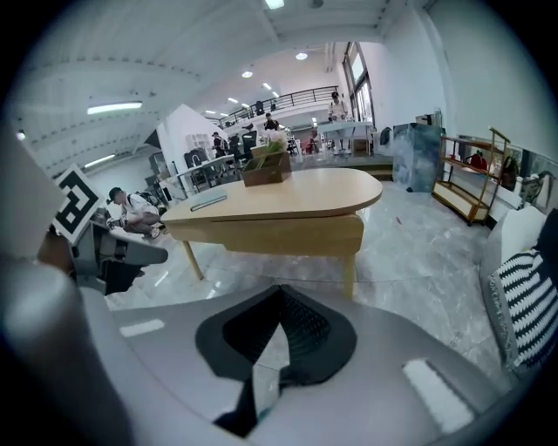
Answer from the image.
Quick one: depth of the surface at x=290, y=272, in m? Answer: Estimated at 0.663 m.
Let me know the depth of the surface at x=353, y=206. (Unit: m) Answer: Maybe 0.244 m.
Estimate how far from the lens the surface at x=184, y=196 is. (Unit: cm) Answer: Its depth is about 343.3 cm.
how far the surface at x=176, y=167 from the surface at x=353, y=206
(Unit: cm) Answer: Around 470.7 cm.
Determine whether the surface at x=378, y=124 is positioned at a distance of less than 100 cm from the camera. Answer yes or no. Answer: No.
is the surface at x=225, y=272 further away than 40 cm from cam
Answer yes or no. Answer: Yes.
